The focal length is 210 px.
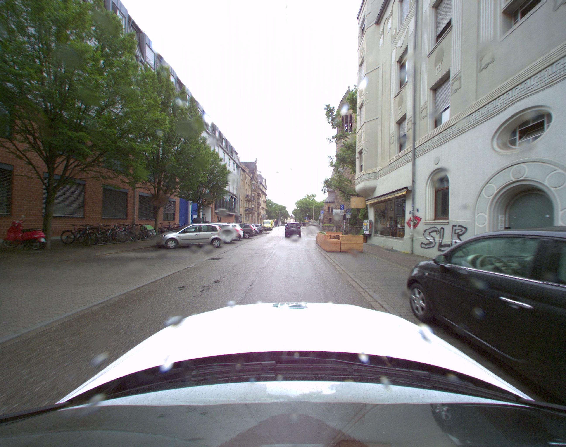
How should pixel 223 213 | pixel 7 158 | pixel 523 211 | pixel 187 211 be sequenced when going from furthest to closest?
pixel 223 213, pixel 187 211, pixel 7 158, pixel 523 211

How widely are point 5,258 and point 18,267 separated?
170 cm

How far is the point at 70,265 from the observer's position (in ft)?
22.5

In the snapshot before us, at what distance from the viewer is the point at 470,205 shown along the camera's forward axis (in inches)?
279

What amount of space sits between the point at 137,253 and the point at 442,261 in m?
11.9

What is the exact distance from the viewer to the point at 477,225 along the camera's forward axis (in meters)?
6.80

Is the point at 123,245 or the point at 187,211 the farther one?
the point at 187,211

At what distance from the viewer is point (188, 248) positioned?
12.8 m

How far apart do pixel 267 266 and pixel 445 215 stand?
754cm

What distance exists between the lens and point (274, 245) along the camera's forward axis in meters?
15.2

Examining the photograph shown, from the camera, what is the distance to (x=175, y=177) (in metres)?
17.4

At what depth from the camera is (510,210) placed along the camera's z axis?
6.17 m

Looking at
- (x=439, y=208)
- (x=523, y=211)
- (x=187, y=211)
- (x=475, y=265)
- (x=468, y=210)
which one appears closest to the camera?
(x=475, y=265)

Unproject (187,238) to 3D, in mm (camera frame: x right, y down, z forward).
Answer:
(-5733, 945, 12167)

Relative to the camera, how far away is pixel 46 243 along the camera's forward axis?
8.74 meters

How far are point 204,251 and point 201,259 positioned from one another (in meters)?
2.44

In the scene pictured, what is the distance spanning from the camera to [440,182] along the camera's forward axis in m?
9.25

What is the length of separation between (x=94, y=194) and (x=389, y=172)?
65.7 ft

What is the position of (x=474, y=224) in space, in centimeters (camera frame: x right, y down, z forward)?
(610, 8, 687)

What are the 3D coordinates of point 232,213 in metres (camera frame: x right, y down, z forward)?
(-11.73, -1.87, 45.39)

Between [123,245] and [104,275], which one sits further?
[123,245]

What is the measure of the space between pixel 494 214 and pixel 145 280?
10.3 meters

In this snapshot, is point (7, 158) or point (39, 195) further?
point (39, 195)
